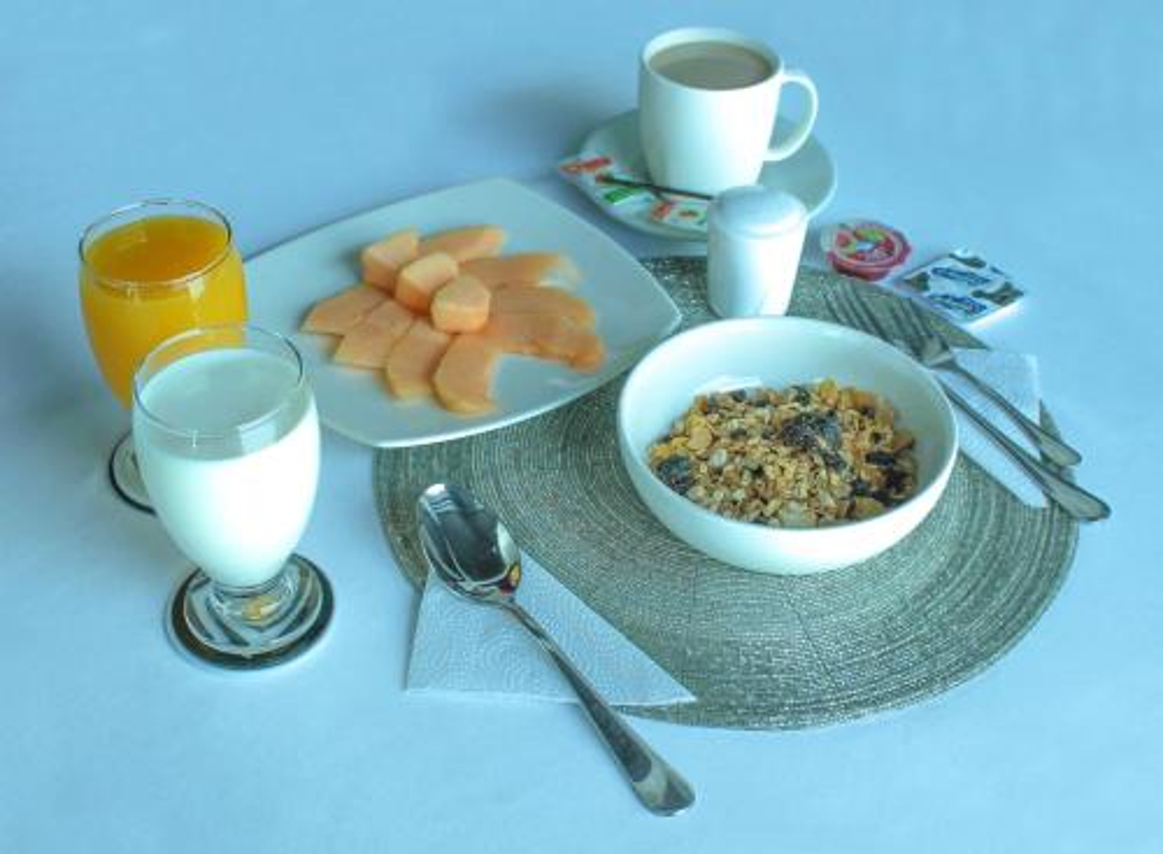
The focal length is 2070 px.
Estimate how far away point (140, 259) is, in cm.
93.0
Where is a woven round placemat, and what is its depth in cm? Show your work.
Position in the image: (731, 608)
Opposite edges: (375, 468), (1024, 629)
Span in the image = sqrt((1024 - 375)**2 + (629 - 468)**2) = 669 px
True span ~ 28.8 cm
Depth = focal length * true span / span in the image = 2070 * 28.8 / 669 = 89.1 cm
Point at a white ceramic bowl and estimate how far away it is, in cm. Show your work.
Position in the image: (780, 371)
Opposite edges: (619, 406), (954, 457)
Span in the image = sqrt((954 - 619)**2 + (457 - 406)**2) = 339 px
True span ~ 15.7 cm
Depth = focal length * true span / span in the image = 2070 * 15.7 / 339 = 95.9 cm
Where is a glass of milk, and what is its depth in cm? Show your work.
Position in the image: (233, 489)
Opposite edges: (210, 326), (259, 664)
Span in the image = sqrt((259 - 210)**2 + (664 - 326)**2) = 342 px
True span ~ 13.8 cm
Depth = focal length * true span / span in the image = 2070 * 13.8 / 342 = 83.5 cm
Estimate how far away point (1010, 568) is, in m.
0.903
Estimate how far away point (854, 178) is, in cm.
117.8
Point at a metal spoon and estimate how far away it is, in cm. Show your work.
Position in the image: (496, 585)
Opposite edges: (424, 492), (680, 810)
Span in the image = sqrt((680 - 424)**2 + (810 - 492)**2) = 408 px
True span ~ 17.7 cm
Depth = focal length * true span / span in the image = 2070 * 17.7 / 408 = 89.8 cm
